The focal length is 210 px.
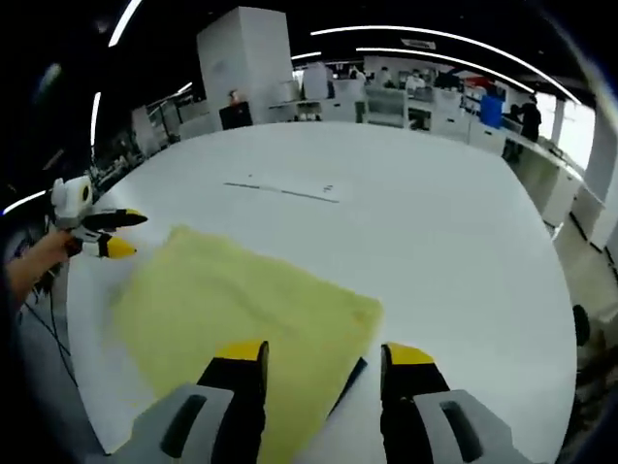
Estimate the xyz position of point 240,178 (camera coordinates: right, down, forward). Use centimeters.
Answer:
(-16.8, -13.3, 47.0)

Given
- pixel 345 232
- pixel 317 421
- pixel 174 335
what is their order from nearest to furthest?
1. pixel 317 421
2. pixel 174 335
3. pixel 345 232

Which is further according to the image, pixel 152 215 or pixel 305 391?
pixel 152 215

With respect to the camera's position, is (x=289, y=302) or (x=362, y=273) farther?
(x=362, y=273)

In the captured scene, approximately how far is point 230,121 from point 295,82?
98.5 centimetres

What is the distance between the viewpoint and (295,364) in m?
0.148

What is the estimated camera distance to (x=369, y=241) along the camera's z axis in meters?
0.258

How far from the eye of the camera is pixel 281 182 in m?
0.415

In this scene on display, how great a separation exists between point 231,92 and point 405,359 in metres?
3.100

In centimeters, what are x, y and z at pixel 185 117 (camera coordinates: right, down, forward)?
(-343.4, -323.4, 432.2)

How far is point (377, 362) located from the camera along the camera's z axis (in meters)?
0.146

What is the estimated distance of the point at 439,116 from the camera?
1468 millimetres

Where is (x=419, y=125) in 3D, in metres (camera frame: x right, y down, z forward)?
(1.143, -1.159, 1.745)

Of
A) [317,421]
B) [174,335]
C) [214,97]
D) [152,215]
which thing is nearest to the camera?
[317,421]

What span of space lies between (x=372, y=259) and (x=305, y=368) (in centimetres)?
14.5

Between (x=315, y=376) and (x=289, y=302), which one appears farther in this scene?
(x=289, y=302)

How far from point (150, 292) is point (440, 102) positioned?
232.1 cm

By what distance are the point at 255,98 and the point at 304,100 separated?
0.750 meters

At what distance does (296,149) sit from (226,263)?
423mm

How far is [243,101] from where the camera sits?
2.340 metres

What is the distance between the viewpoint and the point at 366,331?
0.163 m

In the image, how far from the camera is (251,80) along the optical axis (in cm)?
214.7

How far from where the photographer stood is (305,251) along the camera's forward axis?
0.849ft
